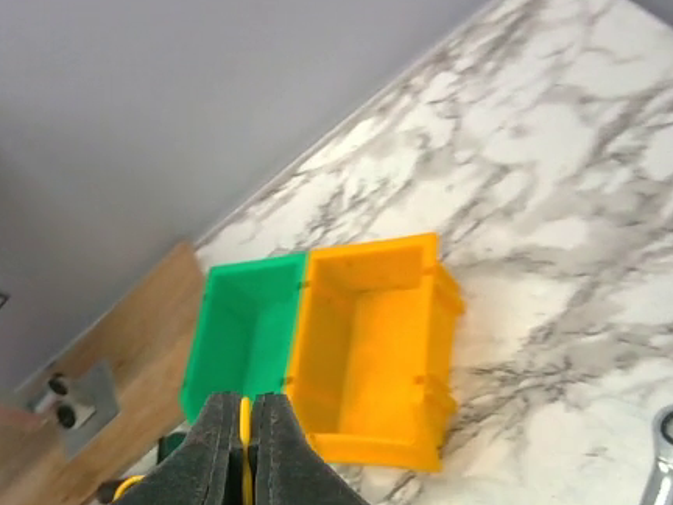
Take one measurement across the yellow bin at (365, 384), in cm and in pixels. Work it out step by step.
Real span ≈ 18.2 cm
Edge pixels: (365, 464), (382, 242)
Span in the image = √((382 − 365)² + (464 − 242)²) = 223 px
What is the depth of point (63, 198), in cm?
69.7
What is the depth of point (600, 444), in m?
0.43
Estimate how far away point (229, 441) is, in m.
0.11
